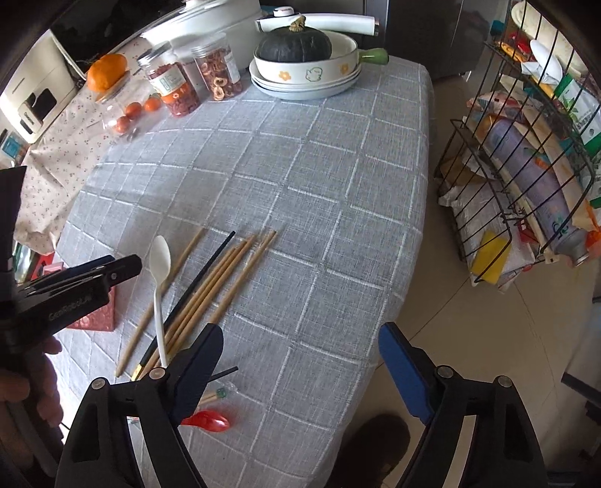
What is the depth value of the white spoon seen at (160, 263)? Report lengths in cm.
23.7 centimeters.
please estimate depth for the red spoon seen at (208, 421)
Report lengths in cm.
18.6 centimeters.
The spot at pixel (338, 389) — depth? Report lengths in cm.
18.8 centimeters.
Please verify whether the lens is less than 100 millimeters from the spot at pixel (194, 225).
Nope.
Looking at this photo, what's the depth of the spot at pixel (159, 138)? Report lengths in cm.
29.4 centimeters.
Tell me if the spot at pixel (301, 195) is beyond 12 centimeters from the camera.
Yep.
